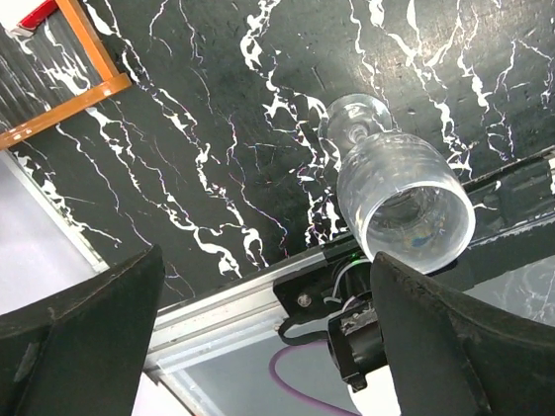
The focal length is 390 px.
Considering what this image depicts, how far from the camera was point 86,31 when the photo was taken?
11.30 inches

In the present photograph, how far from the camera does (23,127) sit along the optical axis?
0.302 metres

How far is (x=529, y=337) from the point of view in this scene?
0.069 meters

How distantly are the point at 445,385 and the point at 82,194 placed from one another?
0.382m

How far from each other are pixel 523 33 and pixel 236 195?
285 millimetres

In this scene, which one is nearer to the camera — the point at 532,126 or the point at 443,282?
the point at 532,126

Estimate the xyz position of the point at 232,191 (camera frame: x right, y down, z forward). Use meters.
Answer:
(-0.044, -0.017, 0.385)

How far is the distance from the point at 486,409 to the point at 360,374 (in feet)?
0.789

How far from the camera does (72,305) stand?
8.9 centimetres

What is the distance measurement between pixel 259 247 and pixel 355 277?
0.105 meters

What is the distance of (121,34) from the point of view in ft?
1.038

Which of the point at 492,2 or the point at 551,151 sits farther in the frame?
the point at 551,151

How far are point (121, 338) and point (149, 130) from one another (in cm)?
27.9

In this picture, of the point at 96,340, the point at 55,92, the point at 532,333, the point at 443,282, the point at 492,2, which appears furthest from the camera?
the point at 443,282

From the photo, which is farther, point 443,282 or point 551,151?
point 443,282

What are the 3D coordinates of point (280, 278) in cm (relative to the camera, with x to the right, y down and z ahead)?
(0.3, 7.9, 43.8)

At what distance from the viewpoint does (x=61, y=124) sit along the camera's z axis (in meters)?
0.350

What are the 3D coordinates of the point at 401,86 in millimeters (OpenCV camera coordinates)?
(108, -106, 340)

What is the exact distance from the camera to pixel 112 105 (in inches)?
13.51

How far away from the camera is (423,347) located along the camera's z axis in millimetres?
99

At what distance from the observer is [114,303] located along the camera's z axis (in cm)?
10.4

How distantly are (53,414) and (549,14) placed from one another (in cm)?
40.8

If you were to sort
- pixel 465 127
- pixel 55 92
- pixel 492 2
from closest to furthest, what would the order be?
pixel 492 2, pixel 55 92, pixel 465 127
